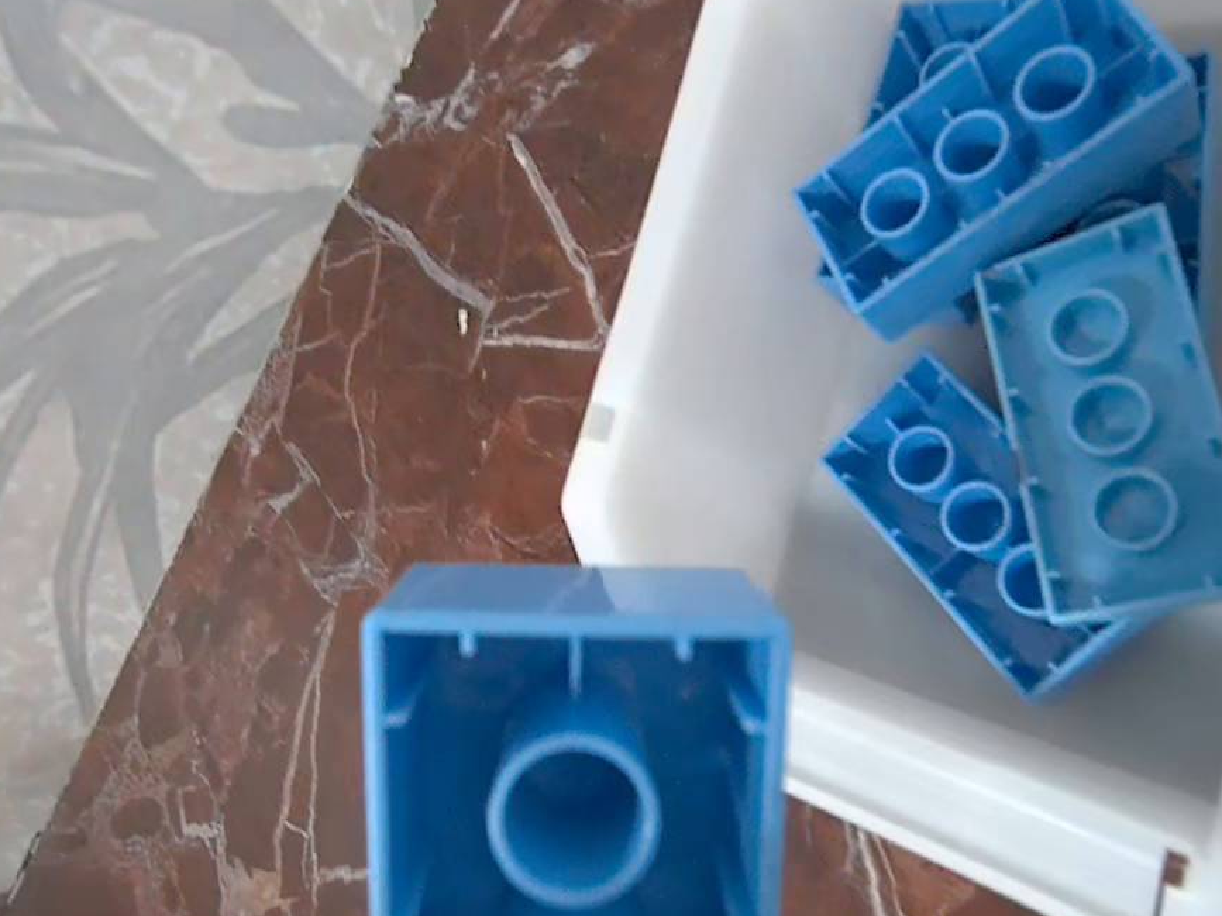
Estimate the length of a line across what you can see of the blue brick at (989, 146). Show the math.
Actual size: about 3.7 cm
Opposite edges: (935, 73), (1055, 233)
Apparent size = sqrt((1055 - 935)^2 + (233 - 73)^2) = 200 px
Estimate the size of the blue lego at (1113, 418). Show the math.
Actual size: about 6.4 cm
Opposite edges: (1068, 236), (1162, 609)
Apparent size = sqrt((1162 - 1068)^2 + (609 - 236)^2) = 385 px
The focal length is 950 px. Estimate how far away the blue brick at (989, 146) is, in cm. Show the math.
Distance from the camera = focal length * actual size / apparent size = 950 * 3.7 / 200 = 17.6 cm
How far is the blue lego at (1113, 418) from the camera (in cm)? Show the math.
Distance from the camera = focal length * actual size / apparent size = 950 * 6.4 / 385 = 15.8 cm
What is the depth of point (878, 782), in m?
0.177
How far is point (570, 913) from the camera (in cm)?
7.6
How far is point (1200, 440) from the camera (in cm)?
15.7
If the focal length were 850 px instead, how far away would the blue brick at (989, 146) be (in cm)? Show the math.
Distance from the camera = focal length * actual size / apparent size = 850 * 3.7 / 200 = 15.7 cm
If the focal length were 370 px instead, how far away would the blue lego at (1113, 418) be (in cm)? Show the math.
Distance from the camera = focal length * actual size / apparent size = 370 * 6.4 / 385 = 6.2 cm
